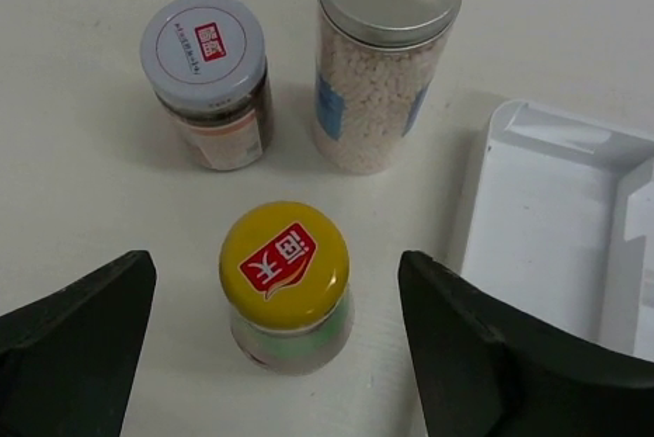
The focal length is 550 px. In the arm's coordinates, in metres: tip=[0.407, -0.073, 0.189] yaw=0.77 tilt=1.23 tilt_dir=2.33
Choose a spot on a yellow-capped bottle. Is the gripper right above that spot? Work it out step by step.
Yellow-capped bottle: pixel (285, 280)
Where the gripper would land: (274, 264)
Offset right in the picture ≈ 0.004 m
Offset up in the picture ≈ -0.008 m
Picture right, in the arm's axes = (cos(yaw), sin(yaw)) = (cos(0.77), sin(0.77)) = (0.718, 0.696)
Picture up, in the arm's axes = (-sin(yaw), cos(yaw)) = (-0.696, 0.718)
Move = offset right × picture right + offset up × picture up = 0.004 × (0.718, 0.696) + (-0.008) × (-0.696, 0.718) = (0.008, -0.003) m
Target = tip + move = (0.407, -0.073) + (0.008, -0.003) = (0.415, -0.076) m
Length of the move = √(0.008² + (-0.003)²) = 0.009 m
Lined up (within 0.02 m)? 0.009 < 0.02, so yes
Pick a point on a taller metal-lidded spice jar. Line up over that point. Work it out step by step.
Taller metal-lidded spice jar: pixel (386, 55)
Where the gripper would land: (274, 264)
Offset right in the picture ≈ 0.044 m
Offset up in the picture ≈ 0.094 m
Picture right, in the arm's axes = (cos(yaw), sin(yaw)) = (cos(0.77), sin(0.77)) = (0.718, 0.696)
Picture up, in the arm's axes = (-sin(yaw), cos(yaw)) = (-0.696, 0.718)
Move = offset right × picture right + offset up × picture up = 0.044 × (0.718, 0.696) + 0.094 × (-0.696, 0.718) = (-0.034, 0.098) m
Target = tip + move = (0.407, -0.073) + (-0.034, 0.098) = (0.373, 0.025) m
Length of the move = √((-0.034)² + 0.098²) = 0.104 m
Lined up before moving (within 0.02 m)? 0.104 ≥ 0.02, so no
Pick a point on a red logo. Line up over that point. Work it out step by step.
Red logo: pixel (211, 42)
Where the gripper would land: (274, 264)
Offset right in the picture ≈ -0.032 m
Offset up in the picture ≈ 0.129 m
Picture right, in the arm's axes = (cos(yaw), sin(yaw)) = (cos(0.77), sin(0.77)) = (0.718, 0.696)
Picture up, in the arm's axes = (-sin(yaw), cos(yaw)) = (-0.696, 0.718)
Move = offset right × picture right + offset up × picture up = -0.032 × (0.718, 0.696) + 0.129 × (-0.696, 0.718) = (-0.113, 0.070) m
Target = tip + move = (0.407, -0.073) + (-0.113, 0.070) = (0.294, -0.003) m
Length of the move = √((-0.113)² + 0.070²) = 0.133 m
Lined up before moving (within 0.02 m)? 0.133 ≥ 0.02, so no
